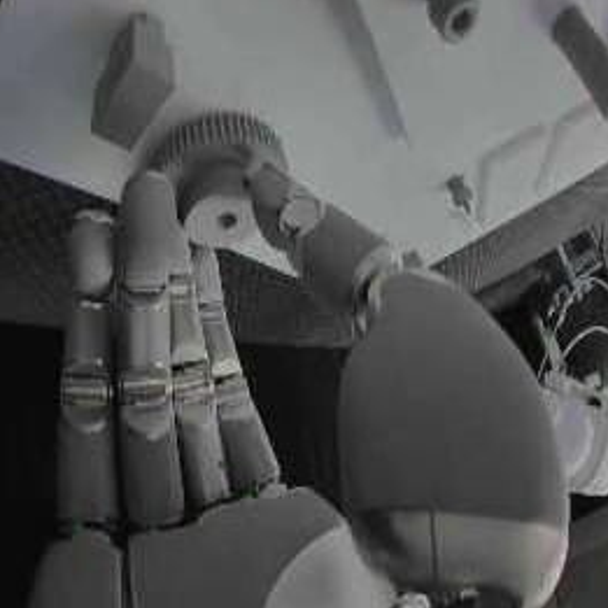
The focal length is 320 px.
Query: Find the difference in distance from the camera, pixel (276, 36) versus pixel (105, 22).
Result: 25 mm
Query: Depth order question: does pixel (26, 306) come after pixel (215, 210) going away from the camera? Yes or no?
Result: yes
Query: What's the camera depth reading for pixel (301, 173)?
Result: 153 mm
